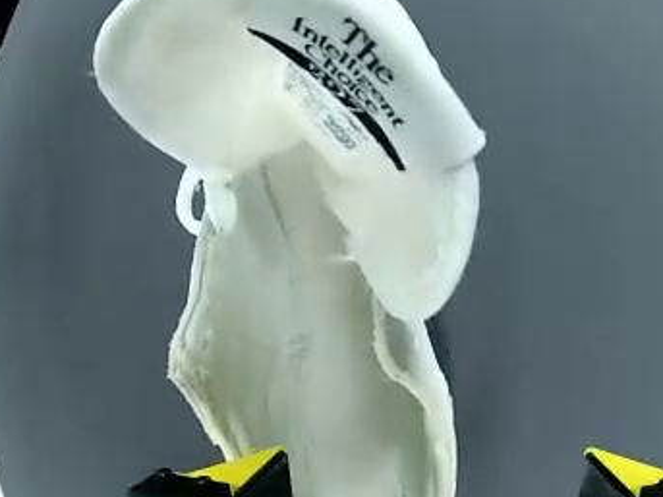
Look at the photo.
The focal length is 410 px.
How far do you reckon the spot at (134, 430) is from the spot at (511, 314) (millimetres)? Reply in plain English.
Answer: Around 235 millimeters.
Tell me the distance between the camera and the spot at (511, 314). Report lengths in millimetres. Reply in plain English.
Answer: Somewhere near 190 millimeters.
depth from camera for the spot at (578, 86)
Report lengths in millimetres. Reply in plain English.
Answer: Looks like 194 millimeters.
